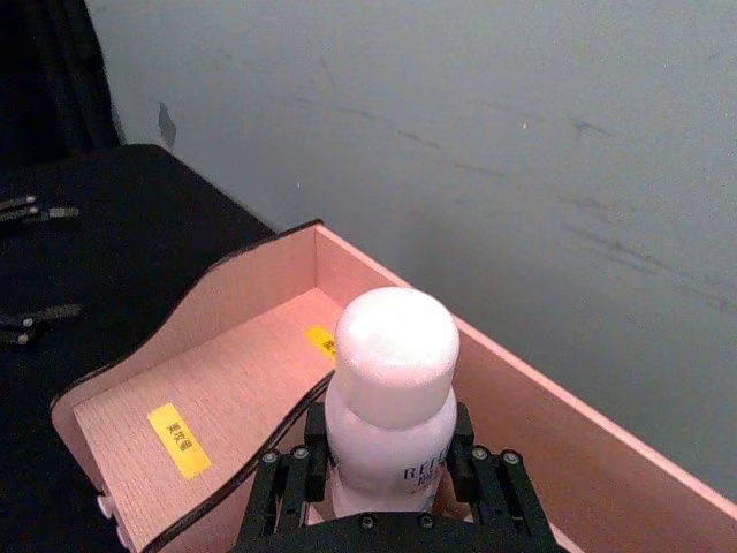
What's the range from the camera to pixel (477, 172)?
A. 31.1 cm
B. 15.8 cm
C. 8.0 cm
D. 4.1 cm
A. 31.1 cm
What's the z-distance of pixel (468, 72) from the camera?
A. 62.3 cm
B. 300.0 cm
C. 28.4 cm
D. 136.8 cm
C. 28.4 cm
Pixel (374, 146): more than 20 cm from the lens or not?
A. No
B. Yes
B. Yes
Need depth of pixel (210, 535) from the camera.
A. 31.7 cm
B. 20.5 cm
B. 20.5 cm
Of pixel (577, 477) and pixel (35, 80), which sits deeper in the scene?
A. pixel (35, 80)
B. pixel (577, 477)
A. pixel (35, 80)
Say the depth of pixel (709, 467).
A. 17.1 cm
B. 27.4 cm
B. 27.4 cm
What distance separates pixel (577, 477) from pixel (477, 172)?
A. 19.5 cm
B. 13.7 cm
A. 19.5 cm
